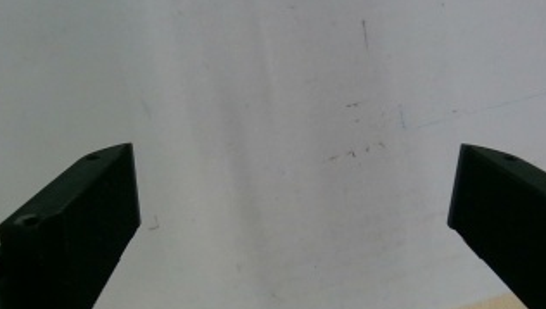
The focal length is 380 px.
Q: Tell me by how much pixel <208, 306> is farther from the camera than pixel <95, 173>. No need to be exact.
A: 5 inches.
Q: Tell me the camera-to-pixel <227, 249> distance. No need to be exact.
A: 8 inches.
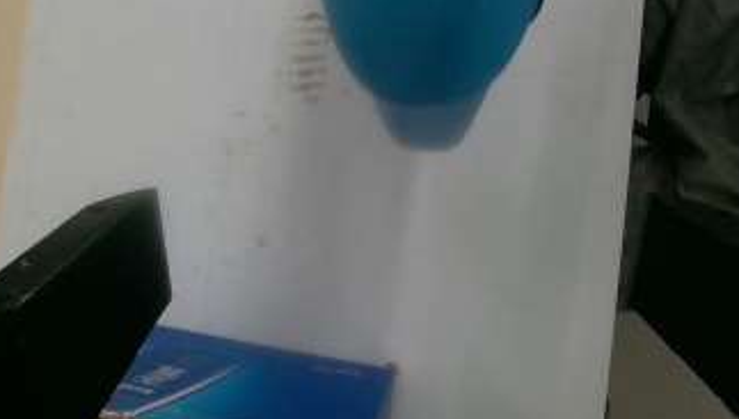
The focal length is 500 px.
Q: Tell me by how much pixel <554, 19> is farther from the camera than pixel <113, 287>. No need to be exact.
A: 11 inches.
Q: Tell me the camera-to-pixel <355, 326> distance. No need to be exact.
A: 15 inches.
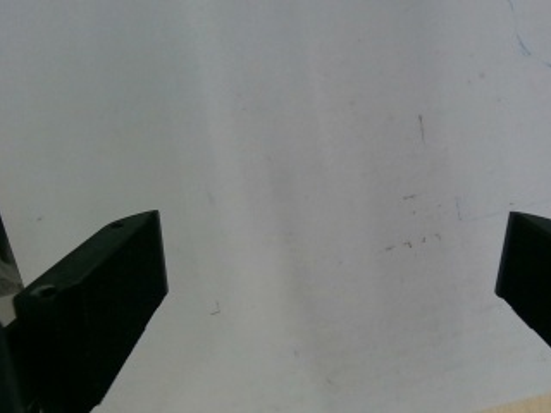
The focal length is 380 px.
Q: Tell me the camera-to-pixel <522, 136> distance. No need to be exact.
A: 8 inches.
